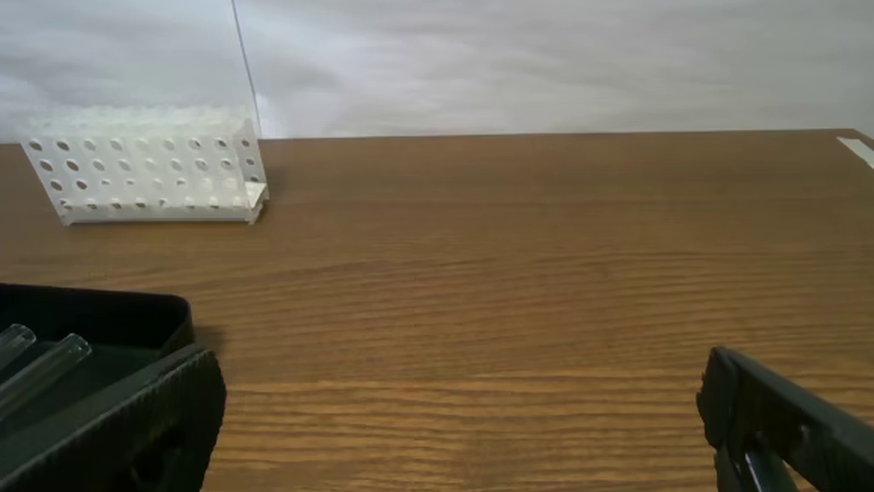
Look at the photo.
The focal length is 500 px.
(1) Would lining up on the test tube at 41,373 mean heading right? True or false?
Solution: False.
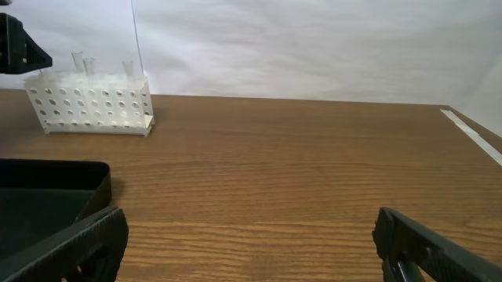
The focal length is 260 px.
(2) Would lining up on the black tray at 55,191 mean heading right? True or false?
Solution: False.
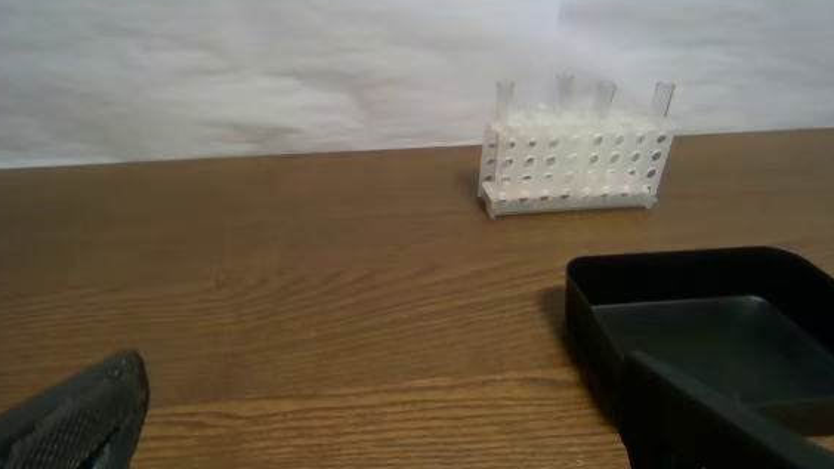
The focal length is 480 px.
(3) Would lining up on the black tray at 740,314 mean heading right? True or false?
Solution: True.
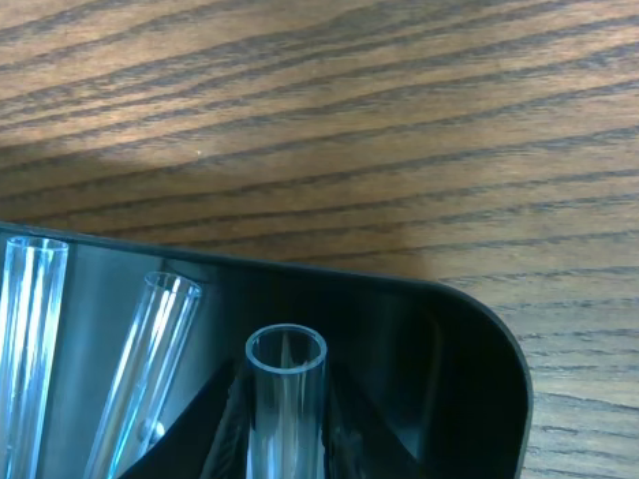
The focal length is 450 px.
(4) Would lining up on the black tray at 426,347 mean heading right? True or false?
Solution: True.
